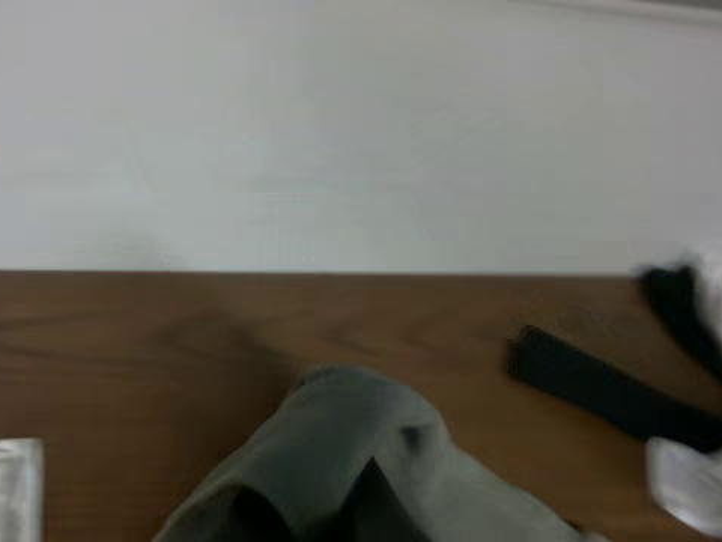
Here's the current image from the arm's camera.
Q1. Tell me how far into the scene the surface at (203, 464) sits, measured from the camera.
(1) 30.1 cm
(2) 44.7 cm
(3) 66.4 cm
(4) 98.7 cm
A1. 2

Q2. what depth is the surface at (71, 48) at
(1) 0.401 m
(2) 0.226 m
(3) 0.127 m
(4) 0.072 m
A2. 1

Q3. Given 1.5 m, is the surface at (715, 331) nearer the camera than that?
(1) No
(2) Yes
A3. 2

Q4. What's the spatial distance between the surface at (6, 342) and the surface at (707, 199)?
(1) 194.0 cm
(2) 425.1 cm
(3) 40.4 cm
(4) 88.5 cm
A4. 4

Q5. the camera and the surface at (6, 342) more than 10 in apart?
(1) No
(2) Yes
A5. 2

